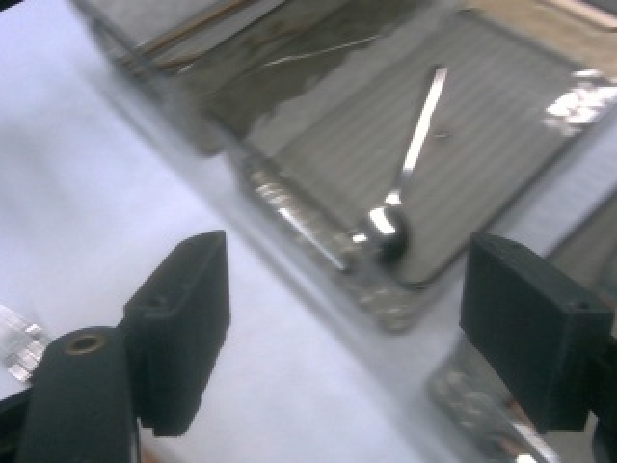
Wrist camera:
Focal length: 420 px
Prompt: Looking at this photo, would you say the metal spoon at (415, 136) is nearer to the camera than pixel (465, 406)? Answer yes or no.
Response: no

